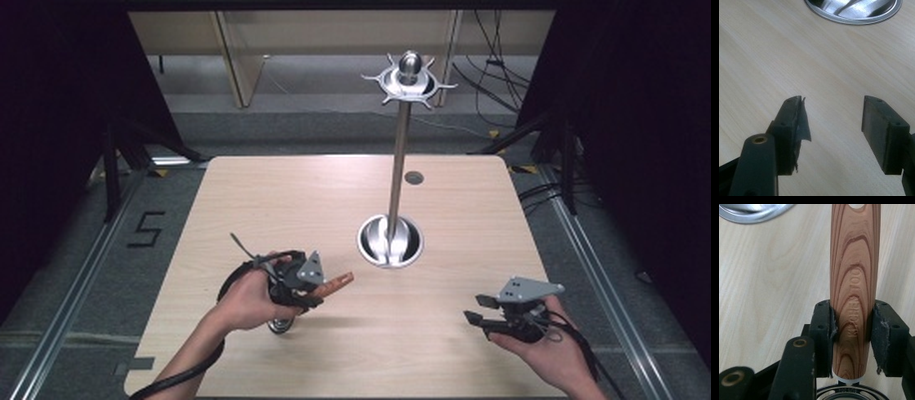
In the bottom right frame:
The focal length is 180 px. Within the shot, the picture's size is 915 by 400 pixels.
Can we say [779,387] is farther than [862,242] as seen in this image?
No

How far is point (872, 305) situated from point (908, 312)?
83 millimetres

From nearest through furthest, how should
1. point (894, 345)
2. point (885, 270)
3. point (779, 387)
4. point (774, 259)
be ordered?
point (779, 387), point (894, 345), point (885, 270), point (774, 259)

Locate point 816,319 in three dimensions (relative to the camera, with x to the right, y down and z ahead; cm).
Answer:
(0.0, 0.9, 8.7)

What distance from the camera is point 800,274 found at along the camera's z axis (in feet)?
0.627

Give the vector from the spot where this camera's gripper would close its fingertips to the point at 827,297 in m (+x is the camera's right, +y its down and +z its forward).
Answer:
(-0.011, -0.012, 0.068)

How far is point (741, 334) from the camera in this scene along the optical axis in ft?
0.639

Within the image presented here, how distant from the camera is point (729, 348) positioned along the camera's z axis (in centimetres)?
19.5

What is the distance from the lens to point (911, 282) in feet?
0.529

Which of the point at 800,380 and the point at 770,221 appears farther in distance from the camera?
the point at 770,221

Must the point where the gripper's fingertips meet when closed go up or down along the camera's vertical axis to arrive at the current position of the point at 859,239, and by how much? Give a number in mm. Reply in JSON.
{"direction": "up", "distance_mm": 37}

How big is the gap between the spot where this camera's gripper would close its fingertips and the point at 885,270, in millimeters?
83

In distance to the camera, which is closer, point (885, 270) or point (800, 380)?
point (800, 380)

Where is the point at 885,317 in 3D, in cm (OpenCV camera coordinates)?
(3.3, 0.7, 8.3)

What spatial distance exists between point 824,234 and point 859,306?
0.421 ft

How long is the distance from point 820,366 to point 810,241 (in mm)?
150

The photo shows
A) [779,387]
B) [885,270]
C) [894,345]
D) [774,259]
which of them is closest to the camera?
[779,387]

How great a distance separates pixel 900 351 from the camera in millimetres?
74

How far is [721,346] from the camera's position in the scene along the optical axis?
197 mm

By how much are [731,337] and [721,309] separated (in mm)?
33

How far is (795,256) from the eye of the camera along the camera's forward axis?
0.197m

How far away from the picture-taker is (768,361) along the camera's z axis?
0.182 m

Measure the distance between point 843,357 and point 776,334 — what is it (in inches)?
3.82

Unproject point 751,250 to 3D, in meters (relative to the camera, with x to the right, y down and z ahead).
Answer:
(-0.074, -0.058, 0.211)

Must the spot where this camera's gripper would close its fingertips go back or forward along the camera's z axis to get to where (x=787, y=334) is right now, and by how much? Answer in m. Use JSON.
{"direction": "forward", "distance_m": 0.071}

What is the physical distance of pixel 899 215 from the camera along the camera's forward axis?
176mm
